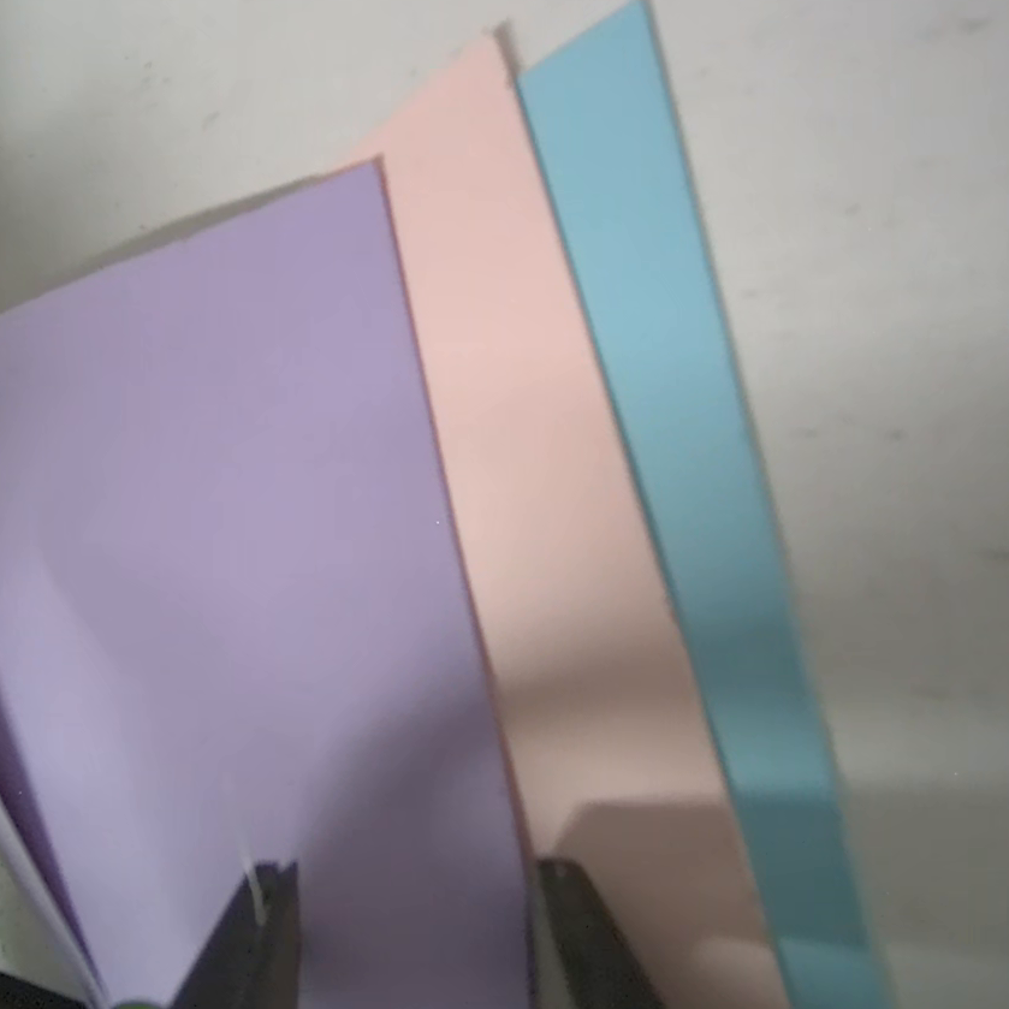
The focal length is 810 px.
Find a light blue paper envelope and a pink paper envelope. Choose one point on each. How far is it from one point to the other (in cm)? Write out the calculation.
Light blue paper envelope: pixel (647, 358), depth ≈ 8.9 cm
Pink paper envelope: pixel (485, 358), depth ≈ 10.1 cm
Gap in the image plane ≈ 1.7 cm
Depth gap = 10.1 − 8.9 = 1.2 cm
Distance = √(gap in the image plane² + depth gap²) = √(1.7² + 1.2²) = 2.1 cm
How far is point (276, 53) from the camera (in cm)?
12.5
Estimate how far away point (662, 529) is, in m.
0.089
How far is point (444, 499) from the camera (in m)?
0.104
